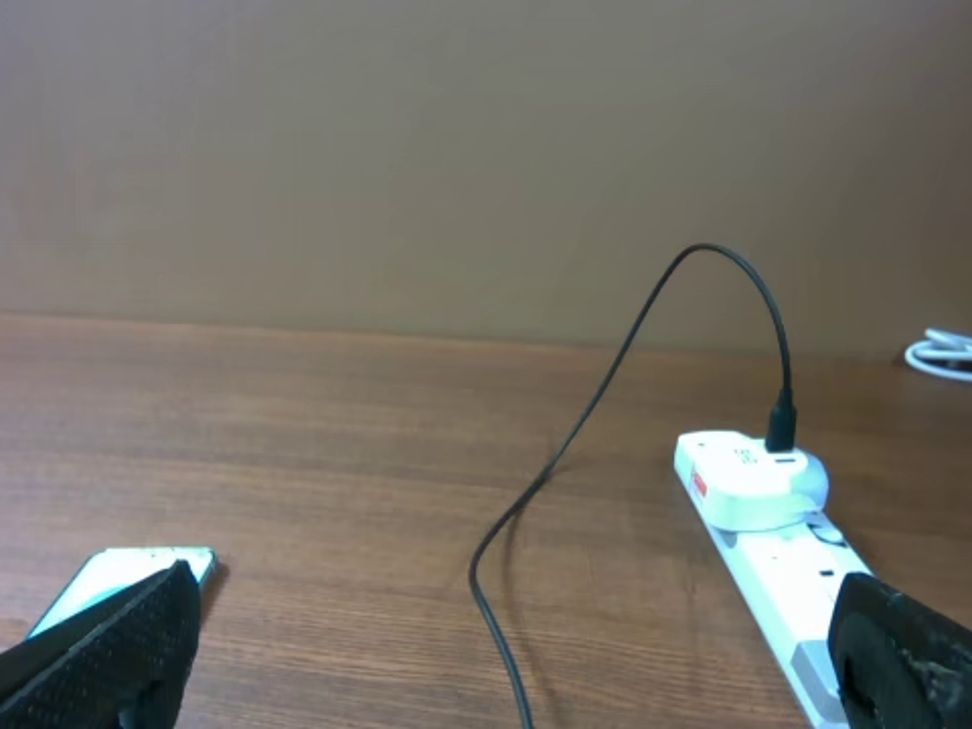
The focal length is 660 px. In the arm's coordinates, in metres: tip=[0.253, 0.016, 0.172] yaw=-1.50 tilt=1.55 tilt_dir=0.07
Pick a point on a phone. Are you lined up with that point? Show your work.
Phone: pixel (114, 568)
Where the gripper would land if lowered vertically: below the picture
Offset right in the picture: about -0.208 m
Offset up in the picture: about 0.189 m
Picture right, in the arm's axes = (cos(yaw), sin(yaw)) = (cos(-1.50), sin(-1.50)) = (0.071, -0.997)
Picture up, in the arm's axes = (-sin(yaw), cos(yaw)) = (0.997, 0.071)
Move = offset right * picture right + offset up * picture up = -0.208 * (0.071, -0.997) + 0.189 * (0.997, 0.071) = (0.174, 0.221) m
Goal = tip + move = (0.253, 0.016) + (0.174, 0.221) = (0.427, 0.237) m
Length of the move = sqrt(0.174^2 + 0.221^2) = 0.281 m
Lined up (within 0.02 m)? 0.281 >= 0.02, so no
